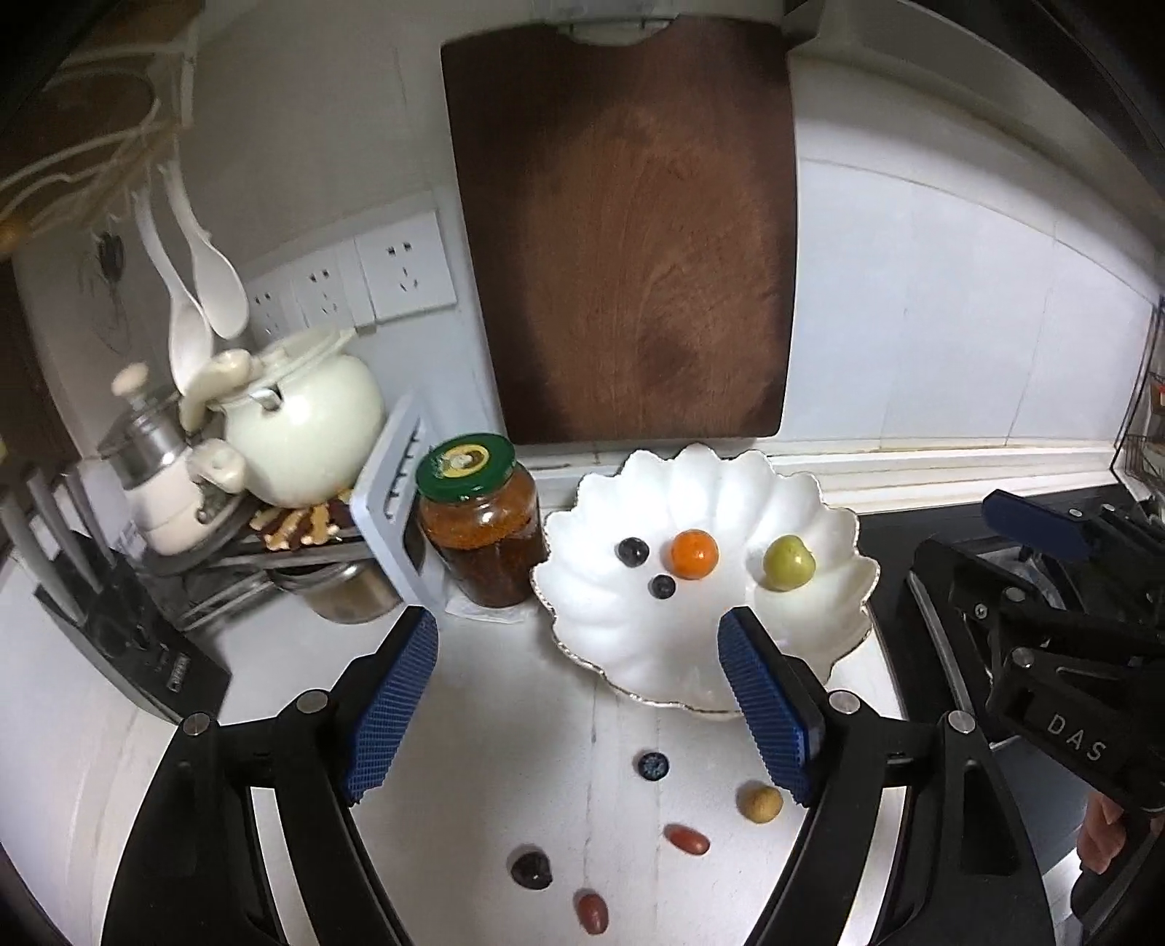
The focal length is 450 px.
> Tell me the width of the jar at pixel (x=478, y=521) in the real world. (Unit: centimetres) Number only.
9.6
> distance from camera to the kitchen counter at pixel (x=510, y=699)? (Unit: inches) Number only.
13.2
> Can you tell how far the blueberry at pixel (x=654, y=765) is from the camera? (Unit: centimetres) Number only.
26.7
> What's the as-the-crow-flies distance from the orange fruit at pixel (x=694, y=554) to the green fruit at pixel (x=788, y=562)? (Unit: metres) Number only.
0.084
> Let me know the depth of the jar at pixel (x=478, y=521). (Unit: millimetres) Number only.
335
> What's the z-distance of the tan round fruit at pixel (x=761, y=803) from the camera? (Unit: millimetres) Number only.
224
